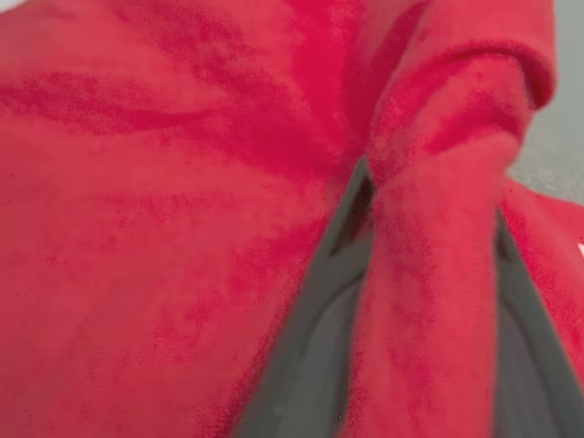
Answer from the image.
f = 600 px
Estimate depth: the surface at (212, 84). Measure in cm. 15.9
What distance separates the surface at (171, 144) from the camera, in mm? 156
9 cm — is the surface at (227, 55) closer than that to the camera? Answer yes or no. No
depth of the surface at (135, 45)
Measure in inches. 6.4
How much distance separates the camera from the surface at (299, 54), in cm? 15.1
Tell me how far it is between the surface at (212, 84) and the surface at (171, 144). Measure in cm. 1.8
